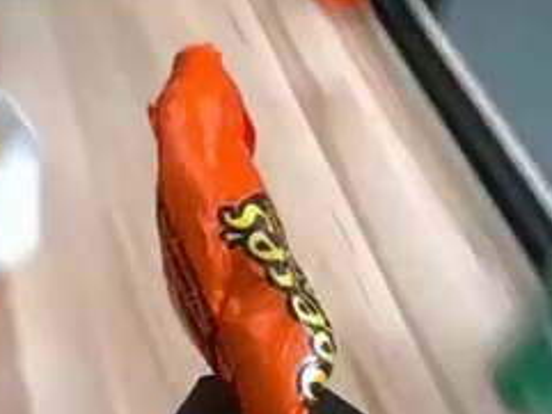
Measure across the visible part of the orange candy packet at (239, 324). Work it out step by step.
Real size: about 1.7 cm
Edges: (192, 336), (319, 304)
Apparent size = sqrt((319 - 192)^2 + (336 - 304)^2) = 131 px
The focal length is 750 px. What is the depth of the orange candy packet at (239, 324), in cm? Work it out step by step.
Distance from the camera = focal length * real size / apparent size = 750 * 1.7 / 131 = 9.7 cm
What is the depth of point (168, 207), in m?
0.103
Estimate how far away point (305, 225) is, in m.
0.482
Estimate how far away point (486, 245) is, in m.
0.477
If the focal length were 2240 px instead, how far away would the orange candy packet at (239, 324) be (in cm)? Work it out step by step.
Distance from the camera = focal length * real size / apparent size = 2240 * 1.7 / 131 = 29.1 cm
